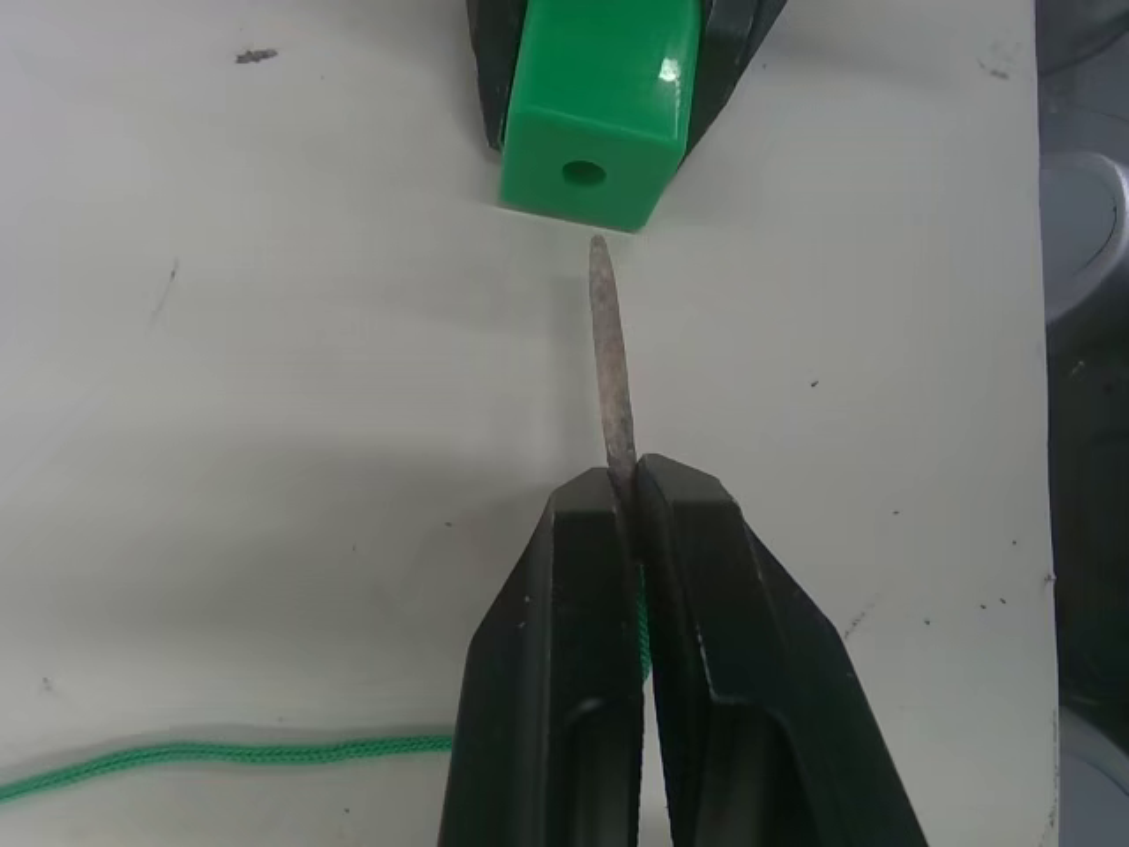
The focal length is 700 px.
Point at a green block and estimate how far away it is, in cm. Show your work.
Location: (597, 122)
Edge pixels: (512, 97), (689, 118)
Span in the image = sqrt((689 - 512)^2 + (118 - 97)^2) = 178 px
Physical span: about 2.7 cm
Distance from the camera = focal length * physical span / span in the image = 700 * 2.7 / 178 = 10.6 cm
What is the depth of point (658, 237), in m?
0.133
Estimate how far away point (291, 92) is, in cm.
13.0
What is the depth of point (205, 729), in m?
0.104
